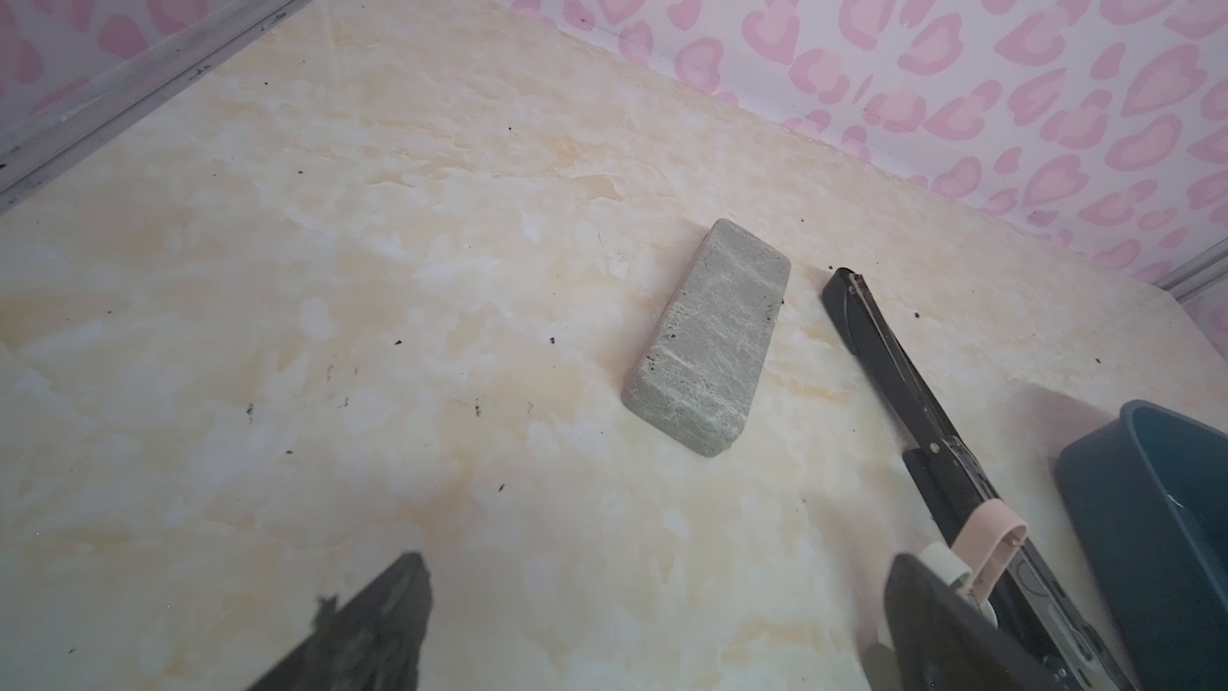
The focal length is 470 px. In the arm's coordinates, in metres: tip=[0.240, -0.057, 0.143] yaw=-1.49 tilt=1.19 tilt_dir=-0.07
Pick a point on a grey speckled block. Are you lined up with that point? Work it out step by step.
Grey speckled block: at (691, 387)
Going straight down, the gripper lands at: (531, 662)
Offset right in the image ~ 0.061 m
Offset up in the image ~ 0.111 m
Image right, in the arm's axes = (cos(yaw), sin(yaw)) = (cos(-1.49), sin(-1.49)) = (0.081, -0.997)
Image up, in the arm's axes = (-sin(yaw), cos(yaw)) = (0.997, 0.081)
Move = offset right * image right + offset up * image up = 0.061 * (0.081, -0.997) + 0.111 * (0.997, 0.081) = (0.116, -0.052) m
Goal = tip + move = (0.240, -0.057) + (0.116, -0.052) = (0.356, -0.109) m
Distance to move = sqrt(0.116**2 + (-0.052)**2) = 0.127 m
Lined up (within 0.02 m)? 0.127 >= 0.02, so no
